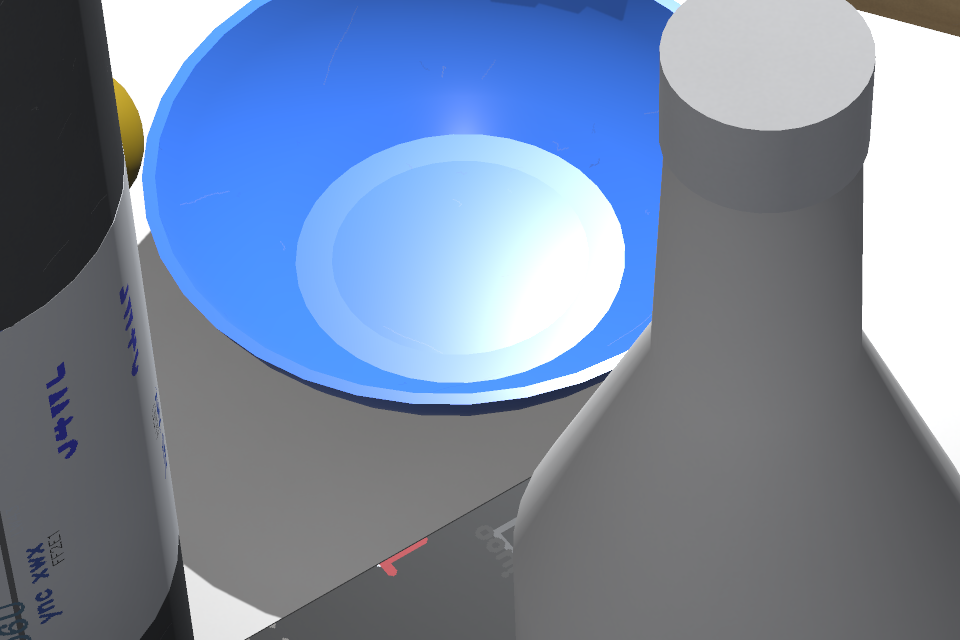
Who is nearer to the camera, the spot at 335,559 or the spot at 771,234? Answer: spot at 771,234
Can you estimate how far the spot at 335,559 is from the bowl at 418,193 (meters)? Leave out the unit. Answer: 0.106
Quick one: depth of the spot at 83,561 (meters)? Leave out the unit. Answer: 0.768
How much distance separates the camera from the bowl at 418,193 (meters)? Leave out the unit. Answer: 0.928
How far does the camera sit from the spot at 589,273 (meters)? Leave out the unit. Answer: 0.910
